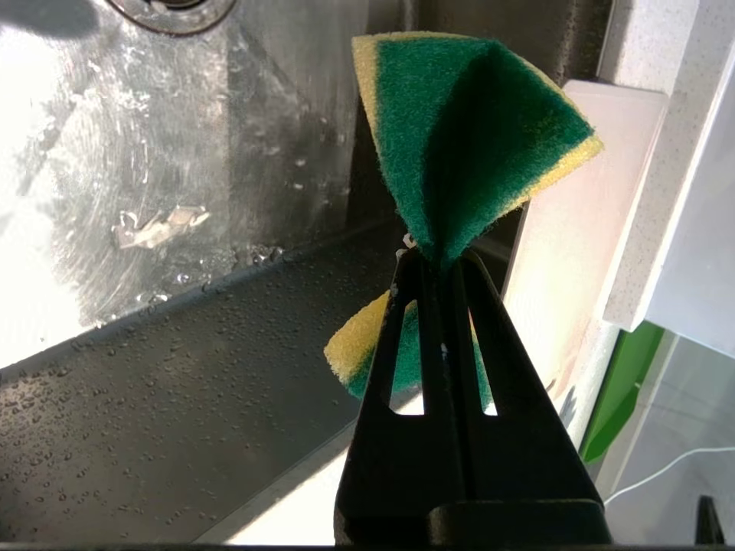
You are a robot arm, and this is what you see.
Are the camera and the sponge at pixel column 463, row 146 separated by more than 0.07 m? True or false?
true
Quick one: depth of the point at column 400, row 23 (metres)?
0.49
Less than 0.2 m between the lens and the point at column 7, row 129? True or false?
false
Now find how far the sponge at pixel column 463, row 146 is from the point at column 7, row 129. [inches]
13
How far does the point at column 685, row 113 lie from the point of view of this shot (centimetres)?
50
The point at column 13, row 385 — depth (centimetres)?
36
